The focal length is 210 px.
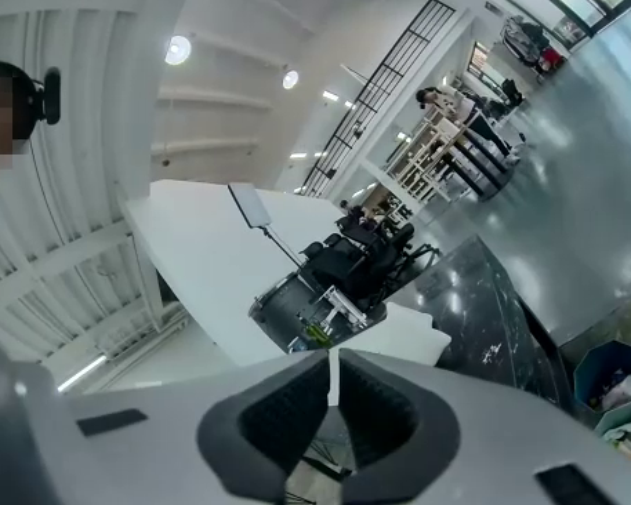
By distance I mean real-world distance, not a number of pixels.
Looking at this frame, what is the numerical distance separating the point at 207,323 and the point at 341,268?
139.9 cm

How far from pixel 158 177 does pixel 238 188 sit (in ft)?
18.376

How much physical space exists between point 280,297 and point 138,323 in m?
3.670

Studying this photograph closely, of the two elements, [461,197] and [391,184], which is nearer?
[461,197]

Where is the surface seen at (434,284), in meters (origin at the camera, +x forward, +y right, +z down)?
(0.505, 0.315, 0.088)

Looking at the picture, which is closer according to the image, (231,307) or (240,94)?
(231,307)

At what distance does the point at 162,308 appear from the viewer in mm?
3360

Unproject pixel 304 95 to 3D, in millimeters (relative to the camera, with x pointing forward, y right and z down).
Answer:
(5874, -416, -5107)

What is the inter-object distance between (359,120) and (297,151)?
97.90 inches

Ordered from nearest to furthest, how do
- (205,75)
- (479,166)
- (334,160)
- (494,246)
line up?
(494,246)
(479,166)
(205,75)
(334,160)

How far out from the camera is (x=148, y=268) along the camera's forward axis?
94.20 inches

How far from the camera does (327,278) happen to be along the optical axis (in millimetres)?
2227

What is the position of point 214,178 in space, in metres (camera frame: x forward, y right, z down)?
(7.017, -3.684, -2.667)

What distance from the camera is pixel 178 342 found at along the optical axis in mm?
4241

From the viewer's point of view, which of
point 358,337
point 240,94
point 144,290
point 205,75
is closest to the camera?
point 358,337

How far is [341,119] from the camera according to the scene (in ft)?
19.874

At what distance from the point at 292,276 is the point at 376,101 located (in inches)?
231.33

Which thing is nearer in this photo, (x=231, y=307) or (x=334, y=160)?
(x=231, y=307)

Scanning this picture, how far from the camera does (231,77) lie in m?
4.611

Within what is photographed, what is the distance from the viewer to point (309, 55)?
16.650 feet

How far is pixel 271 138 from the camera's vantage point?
703.0 centimetres

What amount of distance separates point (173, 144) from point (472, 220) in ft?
23.301

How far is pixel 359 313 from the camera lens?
31.77 inches
